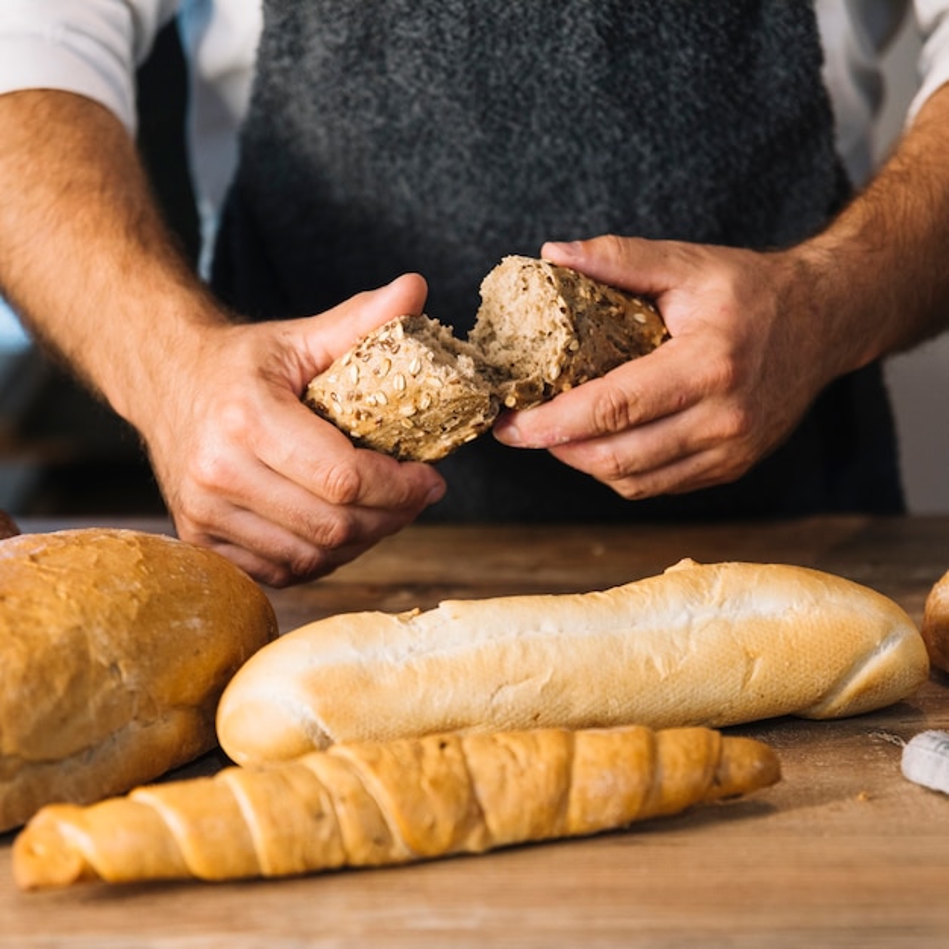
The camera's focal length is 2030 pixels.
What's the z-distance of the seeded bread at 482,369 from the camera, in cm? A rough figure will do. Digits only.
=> 92
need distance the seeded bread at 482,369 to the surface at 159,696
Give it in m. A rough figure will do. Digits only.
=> 0.22
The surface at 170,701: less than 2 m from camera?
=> yes
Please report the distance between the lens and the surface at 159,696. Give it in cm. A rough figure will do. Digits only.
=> 80
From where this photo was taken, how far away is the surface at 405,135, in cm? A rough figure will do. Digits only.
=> 114
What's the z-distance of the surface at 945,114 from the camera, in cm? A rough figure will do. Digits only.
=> 113
